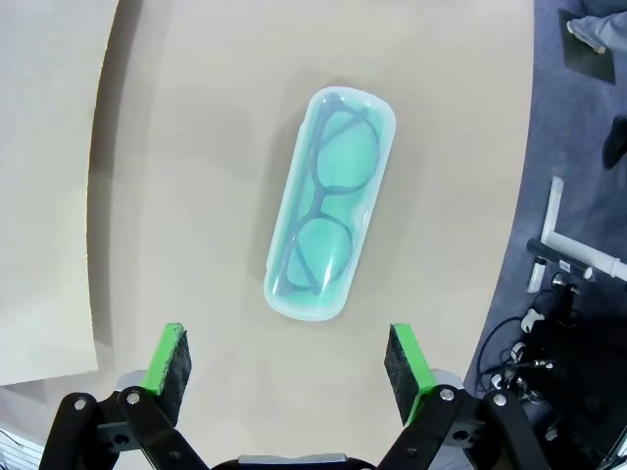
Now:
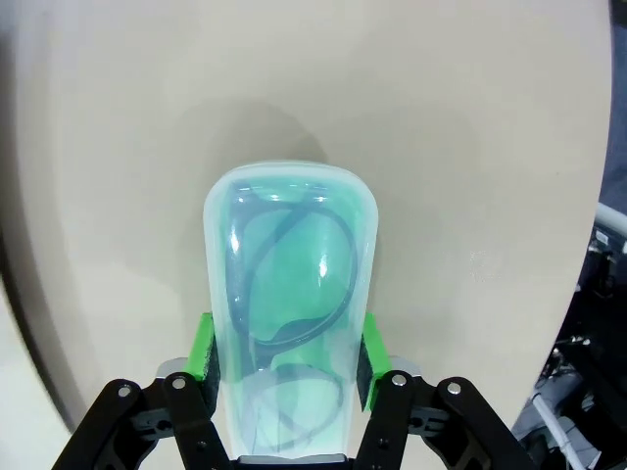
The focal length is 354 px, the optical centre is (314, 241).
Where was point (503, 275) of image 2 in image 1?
[455, 194]
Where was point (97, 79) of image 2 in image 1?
[202, 27]
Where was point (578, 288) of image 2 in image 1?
[541, 317]
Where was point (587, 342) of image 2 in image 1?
[550, 366]
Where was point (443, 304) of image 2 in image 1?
[413, 209]
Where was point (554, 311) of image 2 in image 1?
[499, 235]
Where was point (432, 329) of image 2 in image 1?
[405, 229]
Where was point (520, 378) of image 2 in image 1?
[477, 295]
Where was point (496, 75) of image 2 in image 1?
[448, 61]
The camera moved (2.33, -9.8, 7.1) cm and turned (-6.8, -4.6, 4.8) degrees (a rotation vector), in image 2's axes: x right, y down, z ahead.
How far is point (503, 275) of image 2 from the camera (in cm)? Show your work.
In image 1: (455, 194)
Lens distortion: too large to triangulate
Estimated depth ~ 18.0 cm
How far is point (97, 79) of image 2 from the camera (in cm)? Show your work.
In image 1: (202, 27)
Lens distortion: too large to triangulate
Estimated depth ~ 13.2 cm
